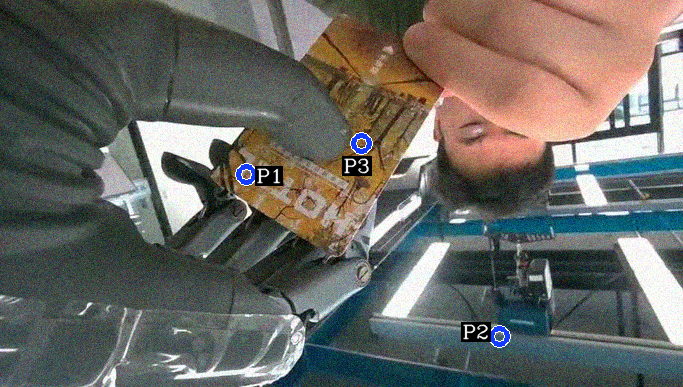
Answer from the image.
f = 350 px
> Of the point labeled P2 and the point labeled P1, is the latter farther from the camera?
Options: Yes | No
No
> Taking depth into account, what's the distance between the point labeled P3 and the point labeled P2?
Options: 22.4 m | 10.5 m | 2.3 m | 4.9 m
2.3 m
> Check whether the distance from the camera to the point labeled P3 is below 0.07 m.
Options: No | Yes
No
